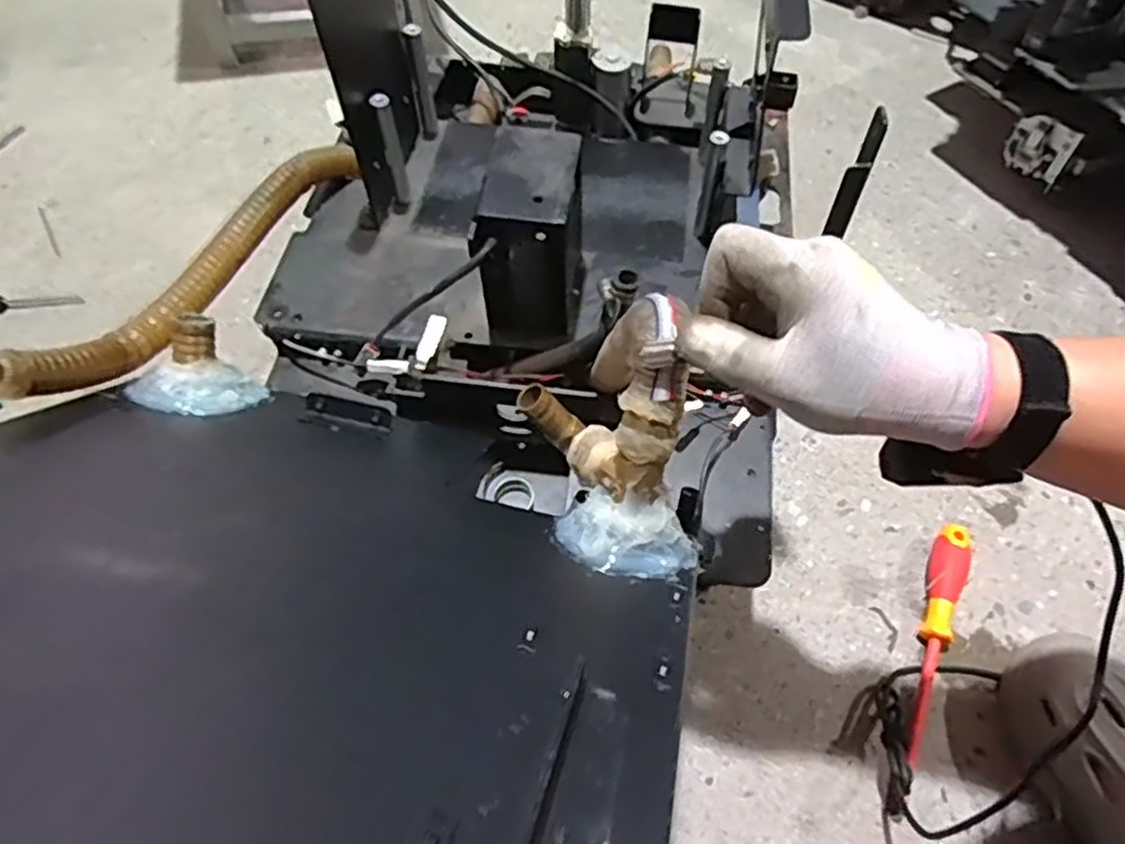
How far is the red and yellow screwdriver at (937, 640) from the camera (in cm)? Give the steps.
Edge pixels: (965, 527), (908, 764)
Physical size across the view ~ 21.1 cm
Apparent size = sqrt((965 - 908)**2 + (764 - 527)**2) = 244 px
Focal length ~ 740 px
Distance = focal length * physical size / apparent size = 740 * 21.1 / 244 = 64.0 cm
